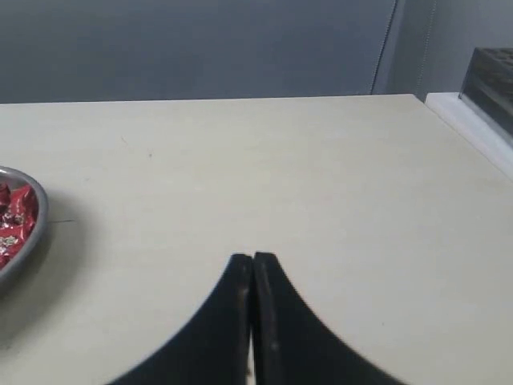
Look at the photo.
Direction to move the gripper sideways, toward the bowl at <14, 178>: left.
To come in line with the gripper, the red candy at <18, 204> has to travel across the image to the right.
